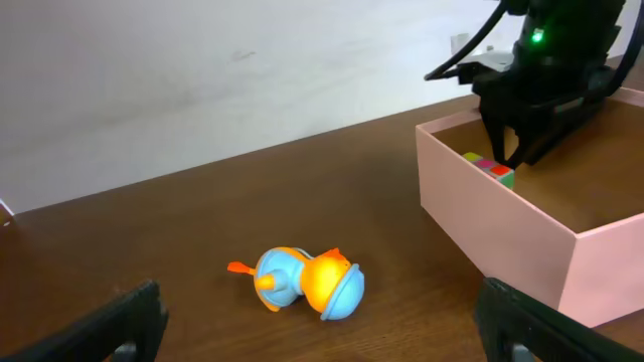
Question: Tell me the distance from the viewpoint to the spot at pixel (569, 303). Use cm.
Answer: 20.5 centimeters

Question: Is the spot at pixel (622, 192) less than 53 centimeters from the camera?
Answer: yes

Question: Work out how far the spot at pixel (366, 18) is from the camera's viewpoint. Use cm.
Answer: 54.7 centimeters

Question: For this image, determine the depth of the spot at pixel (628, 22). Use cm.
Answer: 58.3 centimeters

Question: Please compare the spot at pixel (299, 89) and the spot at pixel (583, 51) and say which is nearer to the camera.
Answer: the spot at pixel (583, 51)

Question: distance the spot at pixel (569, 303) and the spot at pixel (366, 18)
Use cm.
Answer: 49.7 centimeters

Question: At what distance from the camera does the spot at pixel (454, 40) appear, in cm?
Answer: 58.3 centimeters

